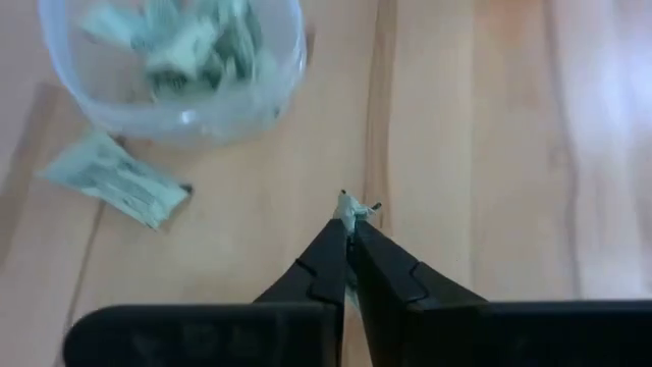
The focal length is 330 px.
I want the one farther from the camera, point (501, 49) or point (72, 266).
point (501, 49)
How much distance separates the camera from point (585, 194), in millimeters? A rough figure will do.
169 mm
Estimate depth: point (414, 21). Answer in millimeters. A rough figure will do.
186 mm
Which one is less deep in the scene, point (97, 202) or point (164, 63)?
point (164, 63)
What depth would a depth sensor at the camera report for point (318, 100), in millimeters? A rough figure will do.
170 mm
